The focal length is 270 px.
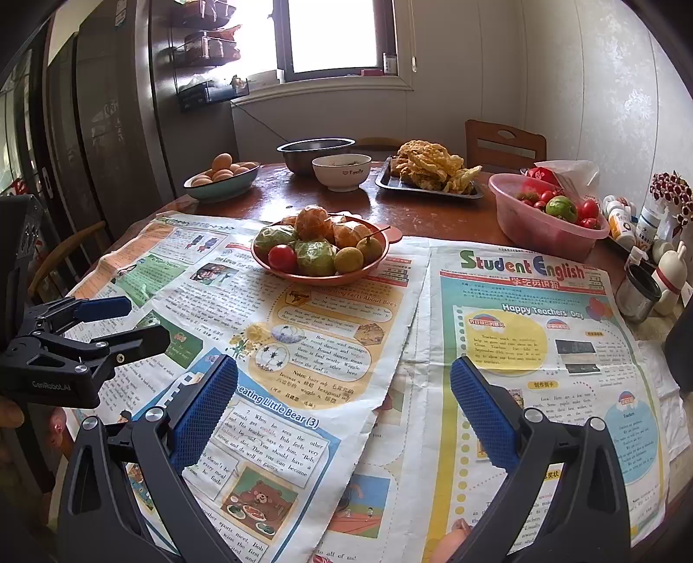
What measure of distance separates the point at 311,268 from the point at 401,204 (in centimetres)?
25.5

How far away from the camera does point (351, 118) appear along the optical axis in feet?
3.650

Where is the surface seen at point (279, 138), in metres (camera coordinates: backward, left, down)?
(-1.183, 0.329, -0.755)

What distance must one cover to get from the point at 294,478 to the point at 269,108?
143.3 cm

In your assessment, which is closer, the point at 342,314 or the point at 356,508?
the point at 356,508

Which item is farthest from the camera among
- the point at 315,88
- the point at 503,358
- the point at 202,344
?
the point at 315,88

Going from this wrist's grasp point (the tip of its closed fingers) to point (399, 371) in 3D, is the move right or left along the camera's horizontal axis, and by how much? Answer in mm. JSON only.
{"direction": "right", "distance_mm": 40}

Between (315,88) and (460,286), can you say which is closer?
(460,286)

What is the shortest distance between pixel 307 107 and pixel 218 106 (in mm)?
434

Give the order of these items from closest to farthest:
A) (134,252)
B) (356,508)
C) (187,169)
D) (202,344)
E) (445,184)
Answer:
(356,508), (202,344), (134,252), (445,184), (187,169)

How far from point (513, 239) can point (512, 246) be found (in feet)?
0.035

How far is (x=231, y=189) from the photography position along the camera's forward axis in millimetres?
494

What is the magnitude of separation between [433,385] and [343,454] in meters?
0.080

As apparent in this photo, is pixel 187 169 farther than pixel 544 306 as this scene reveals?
Yes

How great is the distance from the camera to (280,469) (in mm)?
131

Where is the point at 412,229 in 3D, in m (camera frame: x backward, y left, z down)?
(-0.358, -0.096, -0.079)

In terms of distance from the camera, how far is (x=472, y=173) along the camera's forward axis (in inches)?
16.73

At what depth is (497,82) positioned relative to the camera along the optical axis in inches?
33.79

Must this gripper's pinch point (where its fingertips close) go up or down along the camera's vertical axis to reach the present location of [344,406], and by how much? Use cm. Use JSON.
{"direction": "down", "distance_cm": 4.5}

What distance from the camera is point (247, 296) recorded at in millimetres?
262

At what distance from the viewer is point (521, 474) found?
0.133 ft

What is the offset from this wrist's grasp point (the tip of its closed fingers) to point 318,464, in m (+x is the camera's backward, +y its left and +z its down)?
(-0.004, 0.016, 0.071)

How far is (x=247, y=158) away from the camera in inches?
48.55

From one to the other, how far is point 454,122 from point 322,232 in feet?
3.983

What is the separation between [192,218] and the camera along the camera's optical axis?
1.416 feet

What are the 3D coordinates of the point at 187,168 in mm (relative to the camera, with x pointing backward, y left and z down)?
(-853, 621, -470)

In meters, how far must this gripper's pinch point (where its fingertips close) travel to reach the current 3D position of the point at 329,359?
0.072
